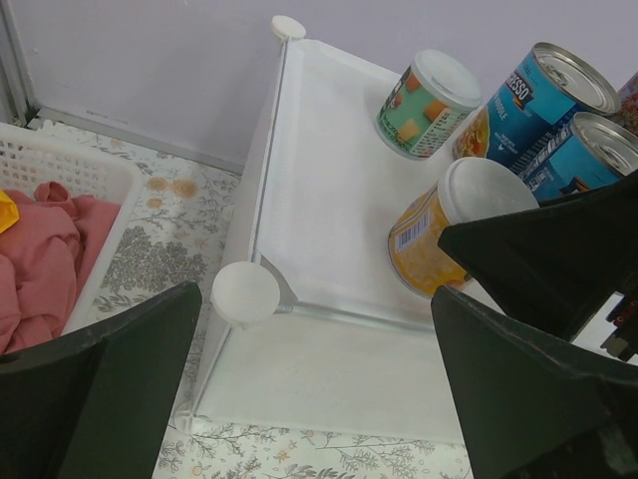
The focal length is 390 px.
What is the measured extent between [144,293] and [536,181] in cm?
46.0

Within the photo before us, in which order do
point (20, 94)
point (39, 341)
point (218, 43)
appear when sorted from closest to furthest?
point (39, 341) → point (218, 43) → point (20, 94)

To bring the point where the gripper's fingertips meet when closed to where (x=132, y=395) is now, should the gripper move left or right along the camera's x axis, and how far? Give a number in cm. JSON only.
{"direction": "left", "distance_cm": 4.6}

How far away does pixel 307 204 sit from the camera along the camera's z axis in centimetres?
26.1

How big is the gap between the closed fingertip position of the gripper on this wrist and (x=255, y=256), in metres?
0.078

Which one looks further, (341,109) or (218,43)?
(218,43)

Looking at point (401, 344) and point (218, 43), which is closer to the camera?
point (401, 344)

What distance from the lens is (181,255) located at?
552 millimetres

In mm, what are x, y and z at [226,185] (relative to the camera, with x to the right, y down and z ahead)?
(-161, -101, 658)

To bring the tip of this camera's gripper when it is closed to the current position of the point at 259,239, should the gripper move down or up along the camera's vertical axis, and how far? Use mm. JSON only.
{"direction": "up", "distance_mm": 22}

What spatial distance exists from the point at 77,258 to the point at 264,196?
0.267m

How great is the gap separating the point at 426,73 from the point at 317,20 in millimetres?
265

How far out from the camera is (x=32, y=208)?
1.345 feet

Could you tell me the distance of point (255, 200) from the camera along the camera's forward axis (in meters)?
0.252

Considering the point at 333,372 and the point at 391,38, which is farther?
the point at 391,38

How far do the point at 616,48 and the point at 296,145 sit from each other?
0.507 metres

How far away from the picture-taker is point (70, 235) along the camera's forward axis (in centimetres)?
40.2

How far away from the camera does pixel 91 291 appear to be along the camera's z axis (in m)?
0.376

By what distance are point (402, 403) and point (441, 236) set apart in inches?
8.98

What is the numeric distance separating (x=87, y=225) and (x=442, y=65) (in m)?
0.403

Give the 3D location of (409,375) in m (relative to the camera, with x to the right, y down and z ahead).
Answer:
(0.069, 0.103, 0.304)

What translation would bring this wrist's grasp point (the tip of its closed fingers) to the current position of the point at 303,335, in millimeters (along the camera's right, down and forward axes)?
(-7, 38, 92)

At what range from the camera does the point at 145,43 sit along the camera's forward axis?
53.4 centimetres

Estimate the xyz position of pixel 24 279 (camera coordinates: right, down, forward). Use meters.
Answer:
(-0.261, 0.031, 0.337)

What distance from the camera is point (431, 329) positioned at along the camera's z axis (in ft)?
0.790

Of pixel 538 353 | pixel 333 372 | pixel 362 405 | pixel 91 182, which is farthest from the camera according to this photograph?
pixel 91 182

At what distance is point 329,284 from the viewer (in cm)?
23.0
